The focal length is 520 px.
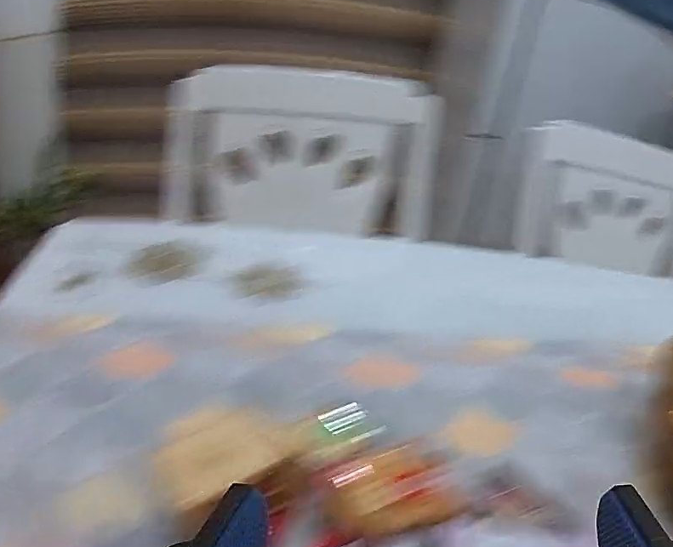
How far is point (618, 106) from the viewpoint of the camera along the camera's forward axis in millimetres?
1056

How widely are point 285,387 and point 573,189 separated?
1.884 feet

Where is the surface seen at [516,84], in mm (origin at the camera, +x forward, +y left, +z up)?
(1047, -376, 427)

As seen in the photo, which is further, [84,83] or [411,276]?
[84,83]

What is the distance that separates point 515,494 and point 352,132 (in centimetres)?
56.6

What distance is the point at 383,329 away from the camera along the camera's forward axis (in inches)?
18.37

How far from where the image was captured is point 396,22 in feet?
5.025

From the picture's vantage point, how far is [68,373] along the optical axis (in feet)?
1.164

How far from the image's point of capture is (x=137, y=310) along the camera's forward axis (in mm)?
455

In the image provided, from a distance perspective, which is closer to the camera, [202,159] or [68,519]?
[68,519]

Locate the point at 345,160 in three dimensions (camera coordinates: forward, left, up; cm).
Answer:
(73.2, -1.0, 16.1)

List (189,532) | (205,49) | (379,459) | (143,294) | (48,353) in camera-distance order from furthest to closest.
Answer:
(205,49)
(143,294)
(48,353)
(379,459)
(189,532)

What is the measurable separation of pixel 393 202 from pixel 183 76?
44.59 inches

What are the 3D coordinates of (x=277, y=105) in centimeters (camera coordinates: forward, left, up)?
(69.0, 8.6, 23.1)

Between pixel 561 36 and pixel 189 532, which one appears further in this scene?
pixel 561 36

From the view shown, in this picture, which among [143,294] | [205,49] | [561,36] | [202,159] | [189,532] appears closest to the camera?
[189,532]

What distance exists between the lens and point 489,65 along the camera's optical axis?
1038 mm

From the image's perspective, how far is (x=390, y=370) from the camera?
1.334ft

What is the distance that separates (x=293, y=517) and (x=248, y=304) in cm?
23.7

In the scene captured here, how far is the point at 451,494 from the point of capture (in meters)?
0.258

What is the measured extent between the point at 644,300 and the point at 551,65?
65.8 centimetres

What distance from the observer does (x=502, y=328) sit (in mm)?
493

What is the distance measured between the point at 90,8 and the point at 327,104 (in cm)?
124.1
